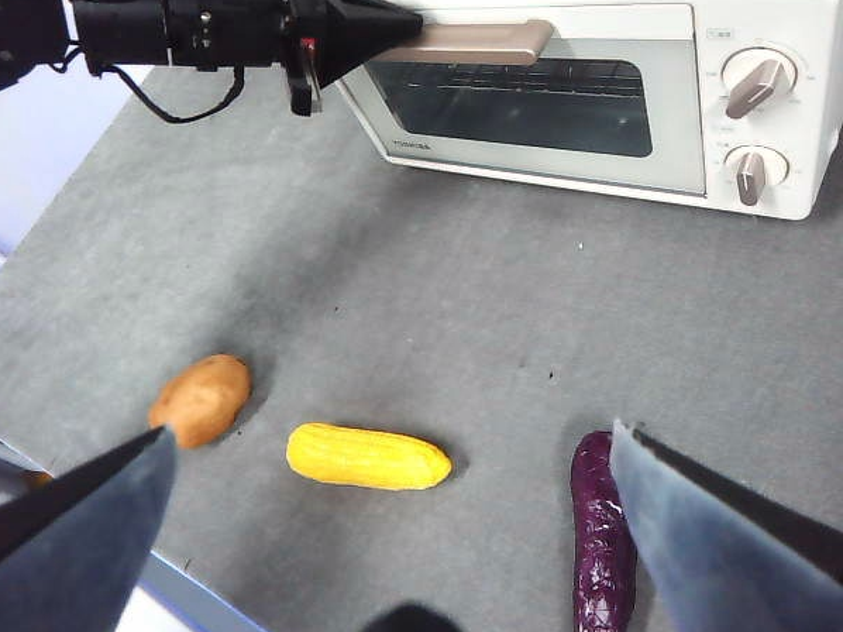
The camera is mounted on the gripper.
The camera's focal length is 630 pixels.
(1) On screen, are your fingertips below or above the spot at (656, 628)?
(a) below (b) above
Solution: b
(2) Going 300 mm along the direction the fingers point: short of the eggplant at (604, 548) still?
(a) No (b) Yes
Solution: a
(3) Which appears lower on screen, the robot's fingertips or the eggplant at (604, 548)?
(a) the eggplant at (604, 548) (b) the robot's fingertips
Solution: a
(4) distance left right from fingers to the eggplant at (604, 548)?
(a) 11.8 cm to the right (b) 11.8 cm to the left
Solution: a
